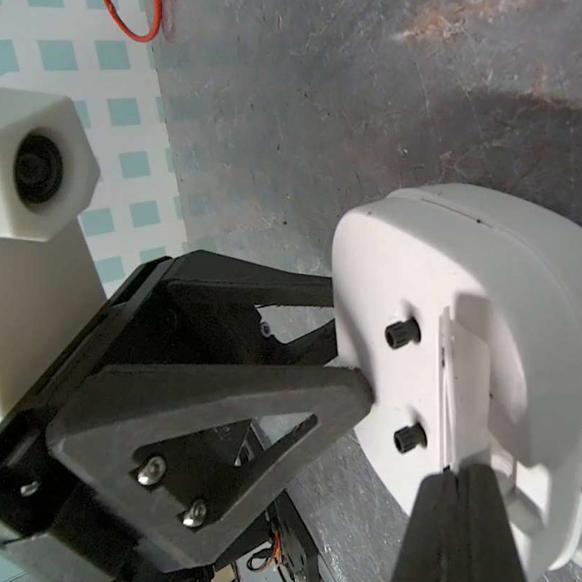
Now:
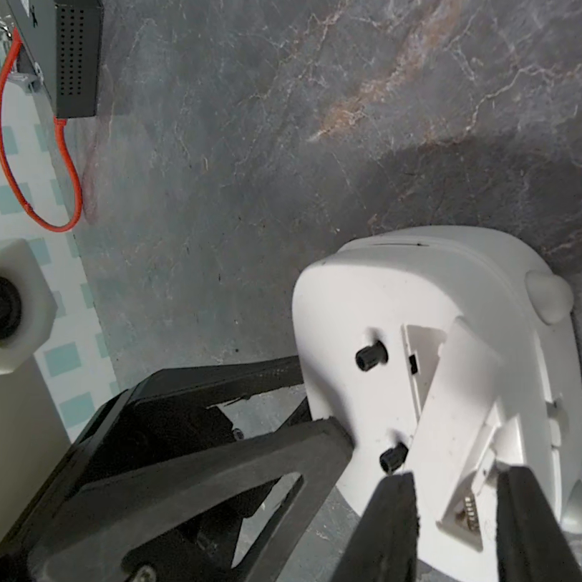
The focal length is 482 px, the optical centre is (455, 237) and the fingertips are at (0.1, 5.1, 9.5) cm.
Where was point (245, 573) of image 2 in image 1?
[248, 484]
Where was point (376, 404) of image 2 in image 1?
[405, 377]
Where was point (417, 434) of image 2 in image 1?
[436, 431]
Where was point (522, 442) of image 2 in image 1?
[550, 479]
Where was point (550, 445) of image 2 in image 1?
[580, 487]
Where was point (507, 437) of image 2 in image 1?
[533, 469]
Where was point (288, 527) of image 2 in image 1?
[295, 457]
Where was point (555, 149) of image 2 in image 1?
out of view
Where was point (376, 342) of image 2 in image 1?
[410, 319]
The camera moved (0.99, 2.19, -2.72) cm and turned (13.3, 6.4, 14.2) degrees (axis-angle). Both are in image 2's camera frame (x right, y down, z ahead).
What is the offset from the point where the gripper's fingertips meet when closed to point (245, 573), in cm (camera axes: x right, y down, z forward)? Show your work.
Same point in image 1: (248, 484)
Lens distortion: small
Without the rotation = (248, 484) rotated by (-13.3, -6.4, -14.2) degrees = (235, 734)
Shift in y = 734 - 573 = 161 px
Pixels from centre = 734 - 237 = 497 px
Depth = (focal length * move down - pixels from centre * move ahead) / shift = (482 * 2.19 - 497 * (-2.72)) / 161 = (1055.58 - (-1351.84)) / 161 = 2407.42 / 161 = 15.0 cm
Right of the camera ~ -6.6 cm
Down from the camera ~ 9.8 cm
Offset = (right, down, depth) - fingertips = (-6.6, 9.8, 15.0) - (0.1, 5.1, 9.5) = (-6.7, 4.7, 5.5) cm
Between the fingers? no
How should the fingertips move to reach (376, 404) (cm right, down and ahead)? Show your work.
Same point in image 1: (405, 377)
Lens distortion: small
Without the rotation = (405, 377) rotated by (-13.3, -6.4, -14.2) degrees = (397, 528)
Shift in y = 528 - 404 = 124 px
Pixels from centre = 528 - 237 = 291 px
Depth = (focal length * move down - pixels from centre * move ahead) / shift = (482 * 2.19 - 291 * (-2.72)) / 124 = (1055.58 - (-791.52)) / 124 = 1847.1 / 124 = 14.9 cm
Right of the camera ~ -2.5 cm
Down from the camera ~ 4.8 cm
Offset = (right, down, depth) - fingertips = (-2.5, 4.8, 14.9) - (0.1, 5.1, 9.5) = (-2.6, -0.3, 5.4) cm
Between the fingers? no
